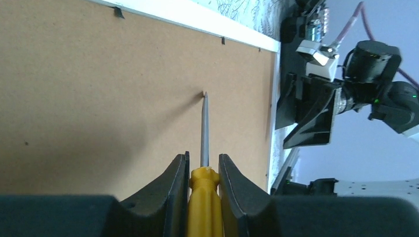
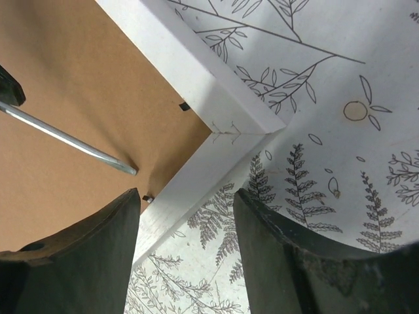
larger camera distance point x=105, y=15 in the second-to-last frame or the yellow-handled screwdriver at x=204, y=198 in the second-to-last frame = Point x=105, y=15 in the second-to-last frame.
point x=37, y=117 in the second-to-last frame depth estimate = 10.7 cm.
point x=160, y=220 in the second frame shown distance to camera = 15.5 cm.
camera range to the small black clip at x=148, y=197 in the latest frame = 15.7 cm.
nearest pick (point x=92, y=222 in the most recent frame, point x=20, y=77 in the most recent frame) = Point x=92, y=222 in the most recent frame.
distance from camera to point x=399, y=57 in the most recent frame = 10.8 cm.
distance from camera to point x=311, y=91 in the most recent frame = 12.5 cm.
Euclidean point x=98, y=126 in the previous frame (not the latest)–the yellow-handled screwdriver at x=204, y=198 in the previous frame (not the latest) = 7.0 cm.
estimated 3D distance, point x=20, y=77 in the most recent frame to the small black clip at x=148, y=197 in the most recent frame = 14.1 cm.
